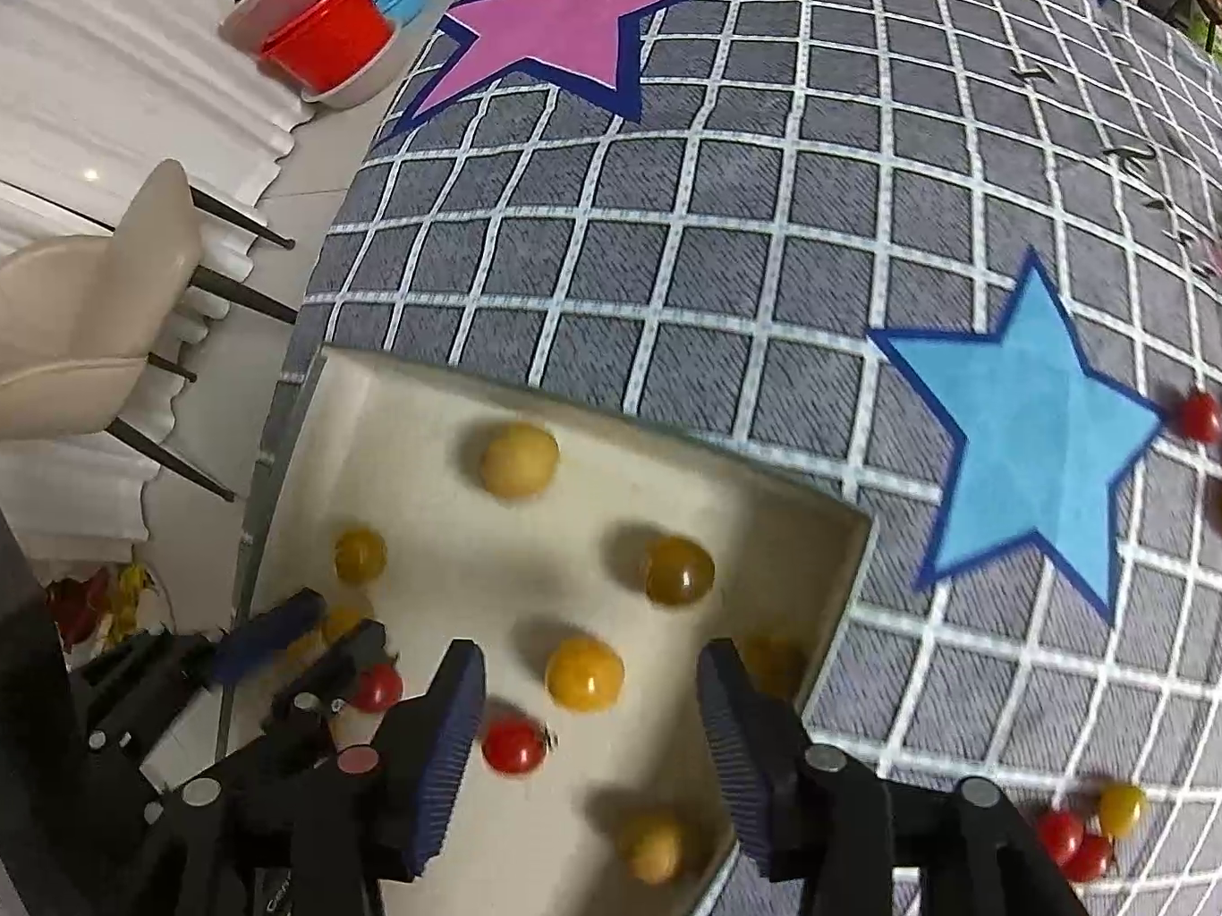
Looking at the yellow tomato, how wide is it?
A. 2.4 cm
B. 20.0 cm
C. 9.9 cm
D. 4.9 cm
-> A
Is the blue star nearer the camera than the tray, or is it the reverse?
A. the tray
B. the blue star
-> B
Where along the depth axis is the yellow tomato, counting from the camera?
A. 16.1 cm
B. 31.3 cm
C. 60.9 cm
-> A
